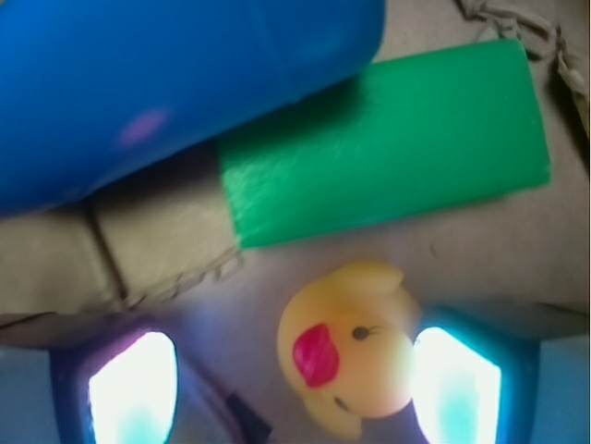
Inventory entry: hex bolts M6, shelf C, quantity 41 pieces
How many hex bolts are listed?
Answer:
41 pieces
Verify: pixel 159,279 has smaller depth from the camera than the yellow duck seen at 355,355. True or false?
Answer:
False
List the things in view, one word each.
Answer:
duck, block, cardboard, gripper
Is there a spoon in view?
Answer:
No, there is no spoon in view.
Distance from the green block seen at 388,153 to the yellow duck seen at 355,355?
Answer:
Approximately 0.036 metres.
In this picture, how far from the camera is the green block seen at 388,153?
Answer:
0.055 metres or so.
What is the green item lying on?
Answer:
a cardboard surface
